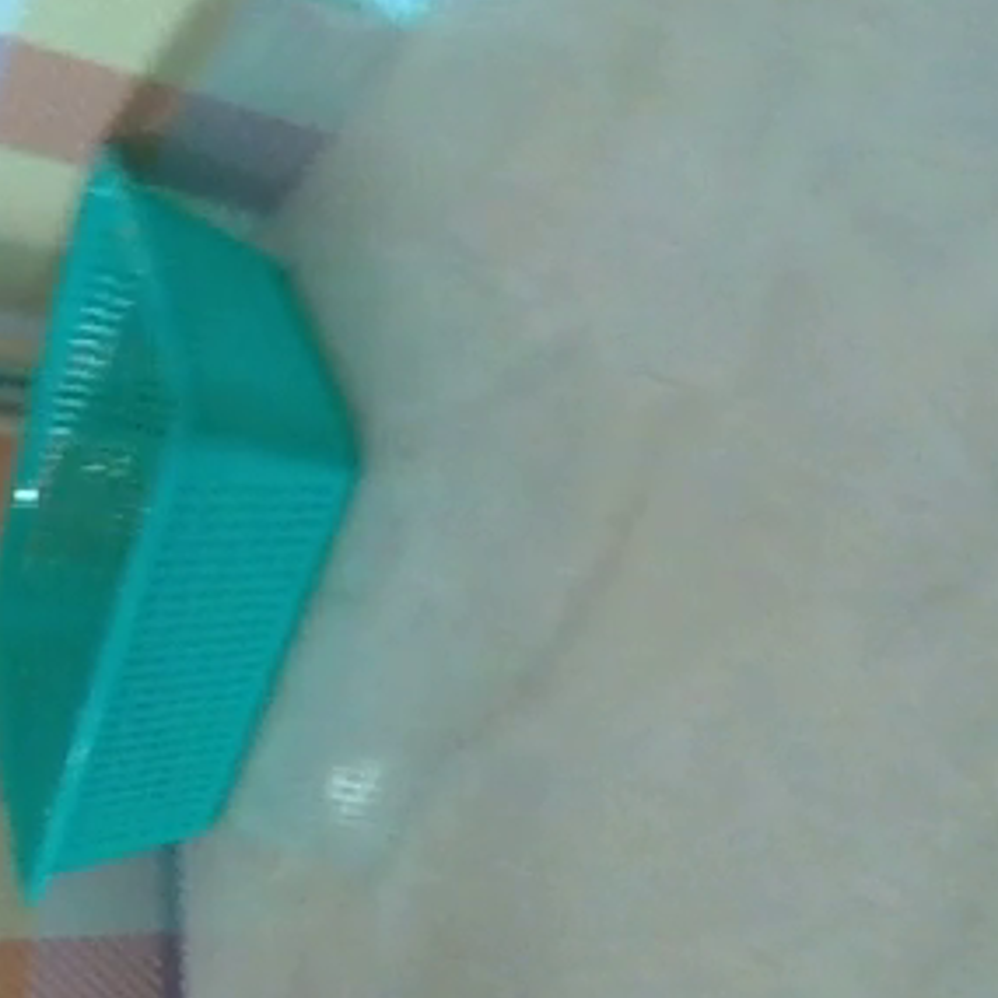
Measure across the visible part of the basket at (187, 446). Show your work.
True size ≈ 34.4 cm
Opposite edges: (84, 867), (240, 242)
Apparent size = √((240 − 84)² + (867 − 242)²) = 644 px
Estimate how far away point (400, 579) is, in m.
0.62
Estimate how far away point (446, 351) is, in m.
0.60
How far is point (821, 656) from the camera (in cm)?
39.0
